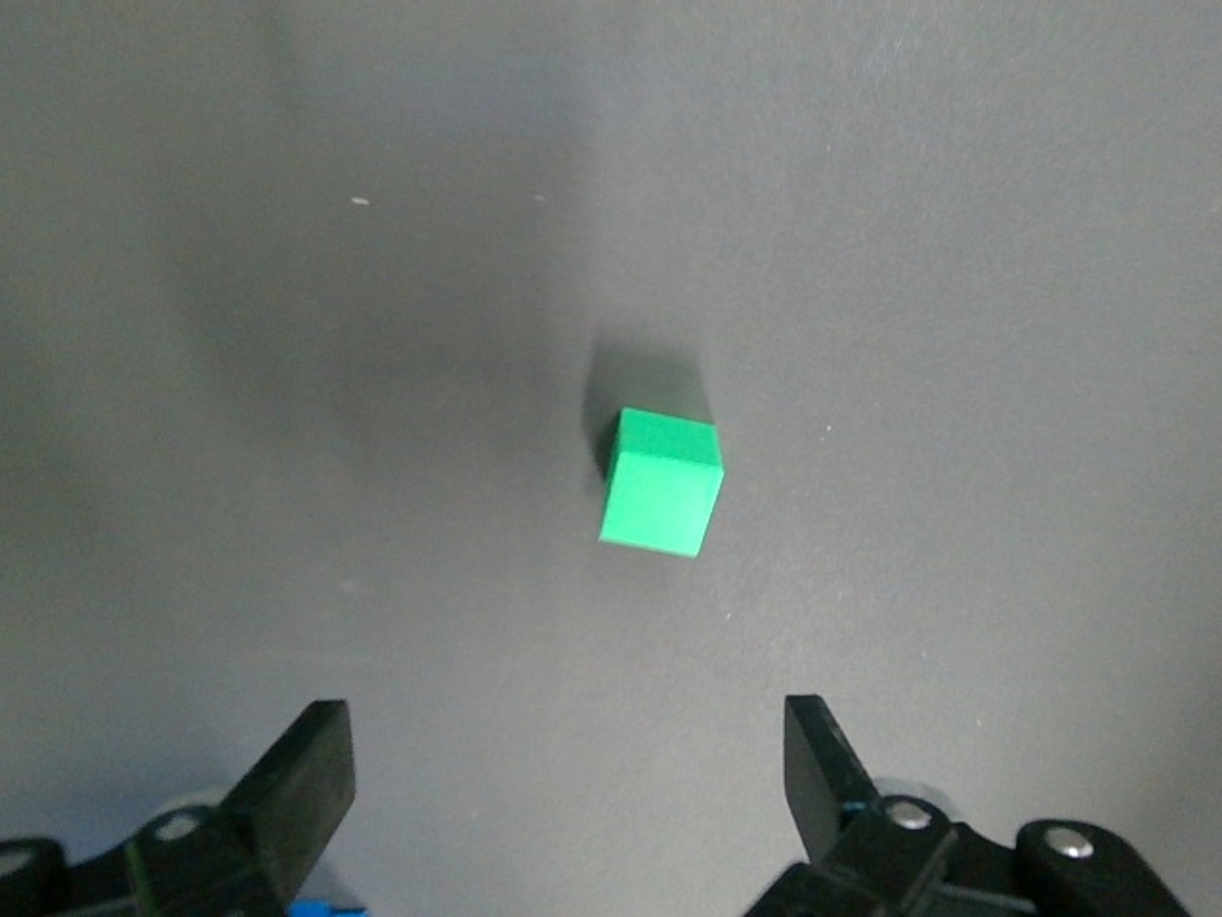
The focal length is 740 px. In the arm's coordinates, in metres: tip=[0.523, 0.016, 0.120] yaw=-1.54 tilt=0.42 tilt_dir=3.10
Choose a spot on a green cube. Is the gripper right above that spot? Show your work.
Green cube: pixel (663, 482)
Spot straight below the gripper: (597, 459)
Error right in the picture ≈ 0.024 m
Error up in the picture ≈ 0.009 m, after correcting for the viewing angle (in raw pixels, the point is below the landing spot)
Picture right, in the arm's axes = (cos(yaw), sin(yaw)) = (cos(-1.54), sin(-1.54)) = (0.031, -1.000)
Picture up, in the arm's axes = (-sin(yaw), cos(yaw)) = (1.000, 0.031)
Move = error right × picture right + error up × picture up = 0.024 × (0.031, -1.000) + 0.009 × (1.000, 0.031) = (0.010, -0.024) m
Goal = tip + move = (0.523, 0.016) + (0.010, -0.024) = (0.533, -0.008) m
Distance to move = √(0.010² + (-0.024)²) = 0.026 m
Lined up (within 0.02 m)? 0.026 ≥ 0.02, so no
